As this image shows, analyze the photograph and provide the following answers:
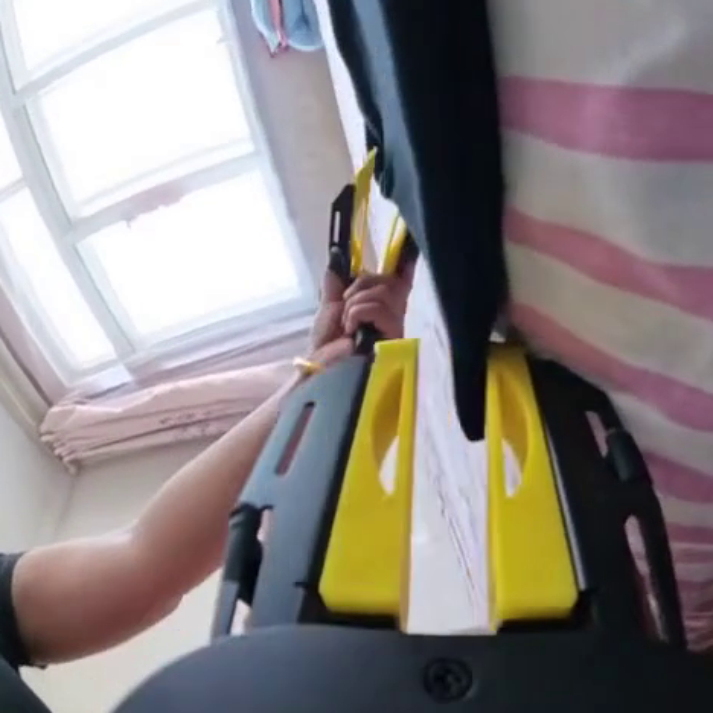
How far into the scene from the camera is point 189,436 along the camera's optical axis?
12.074ft

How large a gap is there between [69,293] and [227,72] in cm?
226.6

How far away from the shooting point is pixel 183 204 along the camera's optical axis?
308.0 centimetres

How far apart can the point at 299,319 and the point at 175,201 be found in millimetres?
1338

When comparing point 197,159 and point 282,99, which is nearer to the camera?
point 282,99

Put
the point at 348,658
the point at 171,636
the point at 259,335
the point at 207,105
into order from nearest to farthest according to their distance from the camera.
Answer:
the point at 348,658 → the point at 171,636 → the point at 207,105 → the point at 259,335

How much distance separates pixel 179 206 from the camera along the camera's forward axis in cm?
308.8

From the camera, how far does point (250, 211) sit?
3182 millimetres

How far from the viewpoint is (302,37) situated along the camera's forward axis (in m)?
1.724

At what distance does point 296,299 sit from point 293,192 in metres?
0.955

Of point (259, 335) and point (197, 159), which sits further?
point (259, 335)

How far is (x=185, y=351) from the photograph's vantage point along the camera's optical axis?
3638 millimetres

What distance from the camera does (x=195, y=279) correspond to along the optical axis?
3500 millimetres

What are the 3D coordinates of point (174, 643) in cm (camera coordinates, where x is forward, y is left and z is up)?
(227.4, 124.4, -178.3)

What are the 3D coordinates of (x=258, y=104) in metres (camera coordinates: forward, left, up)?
(2.412, 0.675, 1.554)

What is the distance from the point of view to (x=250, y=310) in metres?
3.634

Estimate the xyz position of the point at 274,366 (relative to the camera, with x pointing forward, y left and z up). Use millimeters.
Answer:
(3319, 633, -73)

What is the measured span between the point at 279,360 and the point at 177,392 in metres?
0.900

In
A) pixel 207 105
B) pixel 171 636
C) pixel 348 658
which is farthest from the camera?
pixel 207 105

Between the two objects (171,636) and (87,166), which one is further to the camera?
(87,166)

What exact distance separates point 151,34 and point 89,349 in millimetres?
2738

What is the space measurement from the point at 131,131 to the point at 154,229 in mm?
773

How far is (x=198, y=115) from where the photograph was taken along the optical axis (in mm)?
2745
